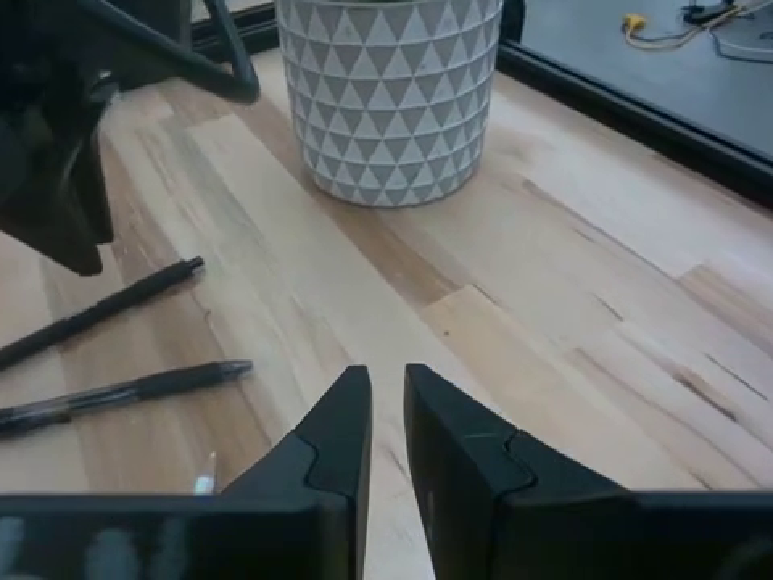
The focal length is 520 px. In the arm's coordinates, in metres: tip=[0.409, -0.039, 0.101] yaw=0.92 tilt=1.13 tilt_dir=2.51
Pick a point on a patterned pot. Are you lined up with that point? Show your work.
Patterned pot: pixel (390, 62)
Where the gripper would land, going straight down: (380, 563)
Gap right in the picture ≈ 0.016 m
Gap up in the picture ≈ 0.212 m
Picture right, in the arm's axes = (cos(yaw), sin(yaw)) = (cos(0.92), sin(0.92)) = (0.606, 0.796)
Picture up, in the arm's axes = (-sin(yaw), cos(yaw)) = (-0.796, 0.606)
Move = gap right × picture right + gap up × picture up = 0.016 × (0.606, 0.796) + 0.212 × (-0.796, 0.606) = (-0.159, 0.141) m
New position = tip + move = (0.409, -0.039) + (-0.159, 0.141) = (0.250, 0.102) m
Length of the move = √((-0.159)² + 0.141²) = 0.213 m
Lined up (within 0.02 m)? 0.213 ≥ 0.02, so no
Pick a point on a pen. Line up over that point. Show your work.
Pen: pixel (10, 421)
Where the gripper would land, going straight down: (380, 563)
Gap right in the picture ≈ -0.170 m
Gap up in the picture ≈ 0.063 m
Picture right, in the arm's axes = (cos(yaw), sin(yaw)) = (cos(0.92), sin(0.92)) = (0.606, 0.796)
Picture up, in the arm's axes = (-sin(yaw), cos(yaw)) = (-0.796, 0.606)
Move = gap right × picture right + gap up × picture up = -0.170 × (0.606, 0.796) + 0.063 × (-0.796, 0.606) = (-0.153, -0.097) m
New position = tip + move = (0.409, -0.039) + (-0.153, -0.097) = (0.256, -0.136) m
Length of the move = √((-0.153)² + (-0.097)²) = 0.181 m
Lined up before moving (within 0.02 m)? 0.181 ≥ 0.02, so no
